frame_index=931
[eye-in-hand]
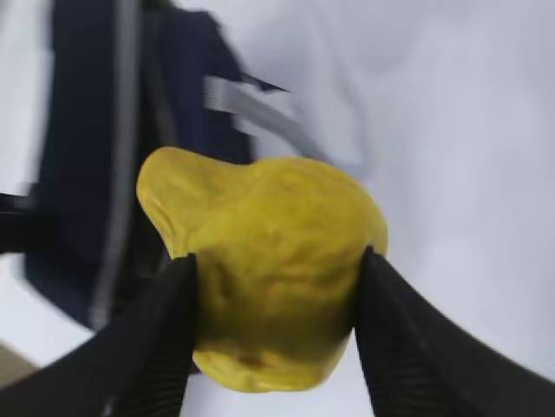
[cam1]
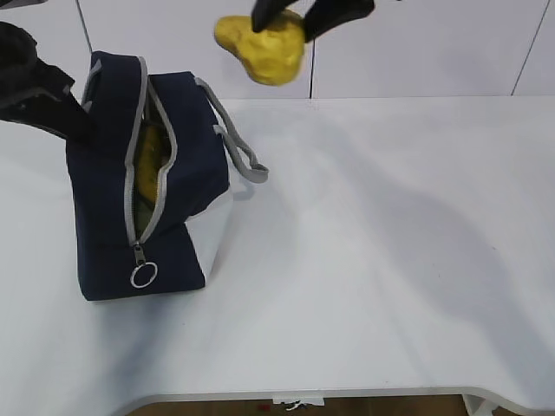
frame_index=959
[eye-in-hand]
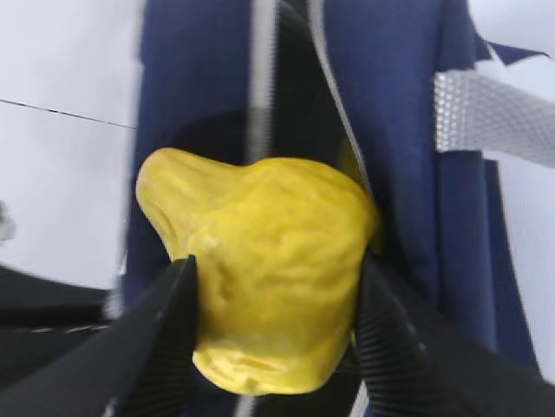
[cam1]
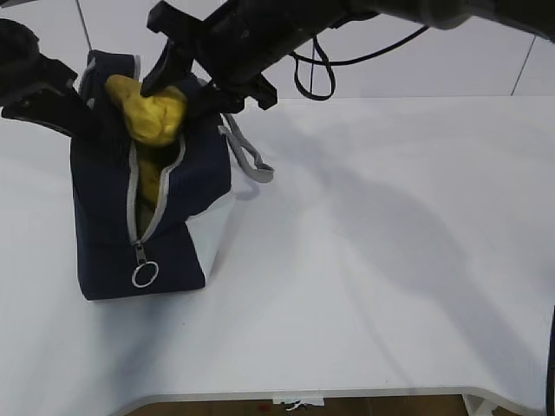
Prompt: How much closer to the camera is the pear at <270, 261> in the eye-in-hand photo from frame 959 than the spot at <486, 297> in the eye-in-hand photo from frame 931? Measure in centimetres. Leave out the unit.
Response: 24.6

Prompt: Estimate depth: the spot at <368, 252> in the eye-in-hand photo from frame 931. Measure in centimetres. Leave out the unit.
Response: 11.5

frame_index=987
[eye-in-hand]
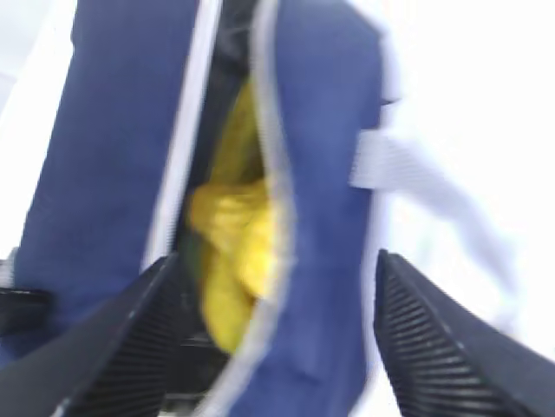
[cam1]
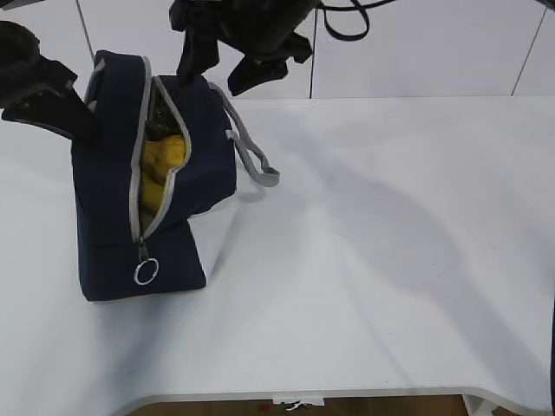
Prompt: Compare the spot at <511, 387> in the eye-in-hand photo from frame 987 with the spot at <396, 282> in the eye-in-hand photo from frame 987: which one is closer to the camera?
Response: spot at <511, 387> in the eye-in-hand photo from frame 987

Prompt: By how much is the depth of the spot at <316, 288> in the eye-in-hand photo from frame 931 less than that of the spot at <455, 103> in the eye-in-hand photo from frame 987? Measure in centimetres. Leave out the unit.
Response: 20.5

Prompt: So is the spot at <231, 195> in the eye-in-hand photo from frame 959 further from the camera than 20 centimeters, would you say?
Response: Nope.

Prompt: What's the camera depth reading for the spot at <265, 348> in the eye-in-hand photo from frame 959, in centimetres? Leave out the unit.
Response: 10.4

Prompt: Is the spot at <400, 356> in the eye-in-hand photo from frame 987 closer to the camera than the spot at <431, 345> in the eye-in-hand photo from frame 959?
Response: Nope.

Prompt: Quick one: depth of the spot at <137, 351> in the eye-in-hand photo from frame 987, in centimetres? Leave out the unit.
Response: 8.8

